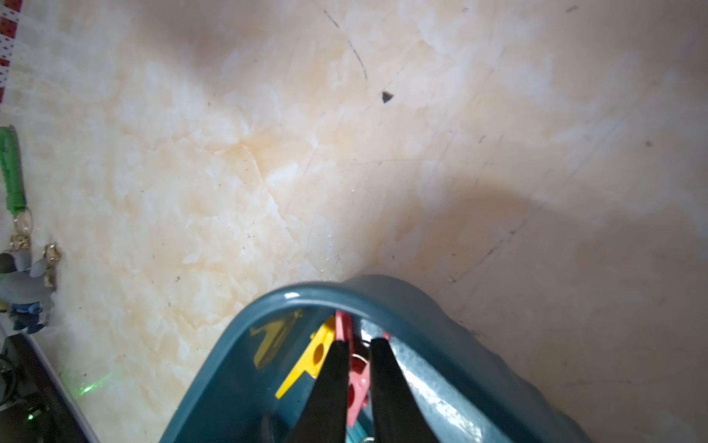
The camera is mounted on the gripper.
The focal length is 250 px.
Estimate the true distance between the spot at (445, 194) and the spot at (465, 122).
A: 32 mm B: 54 mm
A
Estimate the true distance between the spot at (100, 167) and the spot at (648, 260).
A: 582 mm B: 929 mm C: 364 mm D: 228 mm
C
Estimate the true distance between the spot at (502, 35) and the spot at (211, 326).
A: 361 mm B: 231 mm
B
From where the camera is, is the spot at (465, 122) the more distant one compared to the spot at (100, 167)?
A: Yes B: No
B
Give me the depth of the spot at (211, 326).
A: 53 mm B: 174 mm C: 96 mm
B
Find the distance between the spot at (519, 226) and the camera.
A: 109 mm B: 68 mm
A
The spot at (502, 35) — depth?
A: 110 mm B: 418 mm C: 214 mm
A
